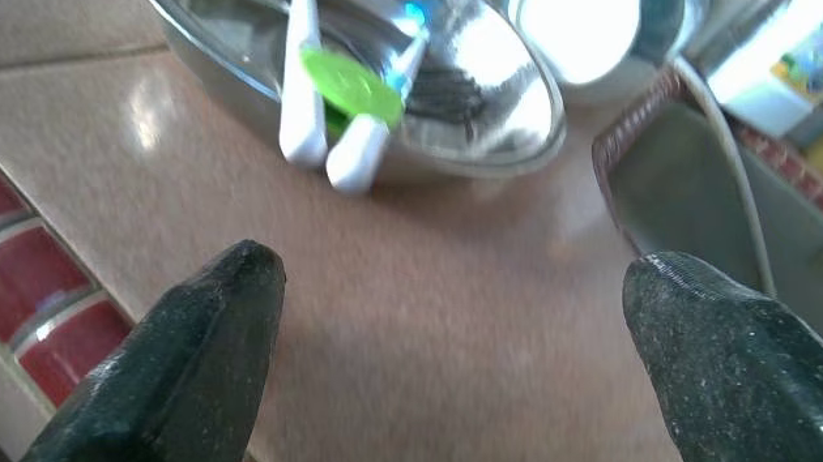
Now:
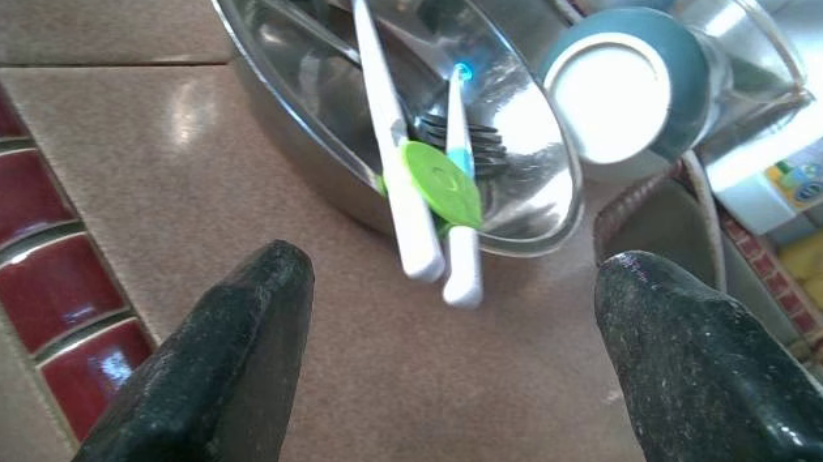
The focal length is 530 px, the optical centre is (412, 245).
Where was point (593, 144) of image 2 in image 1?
[570, 67]
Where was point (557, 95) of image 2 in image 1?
[522, 25]
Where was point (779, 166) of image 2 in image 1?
[784, 60]
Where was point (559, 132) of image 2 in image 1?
[530, 55]
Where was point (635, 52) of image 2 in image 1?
out of view
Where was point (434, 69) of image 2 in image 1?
[389, 22]
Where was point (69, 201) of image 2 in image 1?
[21, 195]
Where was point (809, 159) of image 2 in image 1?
[814, 46]
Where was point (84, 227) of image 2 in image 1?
[39, 218]
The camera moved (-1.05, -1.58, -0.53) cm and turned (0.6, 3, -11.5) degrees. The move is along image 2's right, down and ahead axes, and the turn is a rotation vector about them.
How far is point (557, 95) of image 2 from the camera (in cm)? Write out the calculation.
In image 1: (522, 25)
Lens distortion: small
Corrected for the turn = (522, 25) rotated by (-0.6, -3, 11.5) degrees = (533, 57)
Disparity in y = 57 - 95 = -38 px
Pixels from centre = 57 - 245 = -188 px
Depth = (focal length × move down - pixels from centre × move ahead) / disparity = (530 × (-1.58) - (-188) × (-0.53)) / (-38) = (-837.4 - 99.64) / (-38) = -937.04 / (-38) = 24.7 cm
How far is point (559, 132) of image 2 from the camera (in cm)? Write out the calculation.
In image 1: (530, 55)
Lens distortion: small
Corrected for the turn = (530, 55) rotated by (-0.6, -3, 11.5) degrees = (535, 88)
Disparity in y = 88 - 132 = -44 px
Pixels from centre = 88 - 245 = -157 px
Depth = (focal length × move down - pixels from centre × move ahead) / disparity = (530 × (-1.58) - (-157) × (-0.53)) / (-44) = (-837.4 - 83.21) / (-44) = -920.61 / (-44) = 20.9 cm
